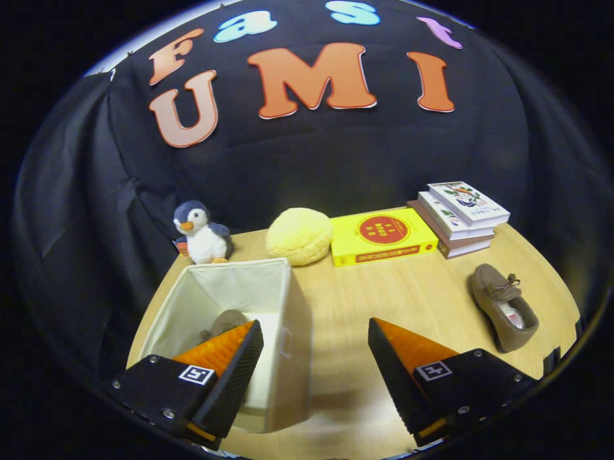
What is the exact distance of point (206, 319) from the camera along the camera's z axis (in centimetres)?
33.7

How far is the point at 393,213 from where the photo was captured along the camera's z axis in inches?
22.73

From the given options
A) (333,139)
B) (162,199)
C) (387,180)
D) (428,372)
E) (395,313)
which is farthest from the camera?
(162,199)

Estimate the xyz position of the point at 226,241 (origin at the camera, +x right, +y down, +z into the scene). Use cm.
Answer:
(-22.9, 3.6, 56.1)

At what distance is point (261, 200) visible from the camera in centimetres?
73.2

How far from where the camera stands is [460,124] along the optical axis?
51.6cm

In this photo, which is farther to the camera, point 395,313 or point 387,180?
point 387,180

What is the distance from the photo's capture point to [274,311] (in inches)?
14.80

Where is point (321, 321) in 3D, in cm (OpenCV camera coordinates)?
(2.5, 19.3, 35.1)

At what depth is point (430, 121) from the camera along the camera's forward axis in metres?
0.529

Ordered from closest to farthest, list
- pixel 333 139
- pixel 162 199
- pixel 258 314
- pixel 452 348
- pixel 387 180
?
pixel 452 348
pixel 258 314
pixel 333 139
pixel 387 180
pixel 162 199

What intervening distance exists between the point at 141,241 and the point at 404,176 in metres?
1.121

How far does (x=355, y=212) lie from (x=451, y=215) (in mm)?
346

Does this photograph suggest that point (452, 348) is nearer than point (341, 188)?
Yes

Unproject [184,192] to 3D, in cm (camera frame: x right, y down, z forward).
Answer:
(-50.3, -18.0, 74.6)

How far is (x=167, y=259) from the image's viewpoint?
0.851 m

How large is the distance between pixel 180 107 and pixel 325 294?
835 millimetres

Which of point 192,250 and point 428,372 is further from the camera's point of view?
point 192,250

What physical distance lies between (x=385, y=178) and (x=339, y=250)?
0.372 m

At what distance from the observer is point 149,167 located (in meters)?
0.666

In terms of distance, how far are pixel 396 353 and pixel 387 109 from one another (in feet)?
2.312

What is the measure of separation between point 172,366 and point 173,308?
0.262 metres

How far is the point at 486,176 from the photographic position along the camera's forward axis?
2.008 ft
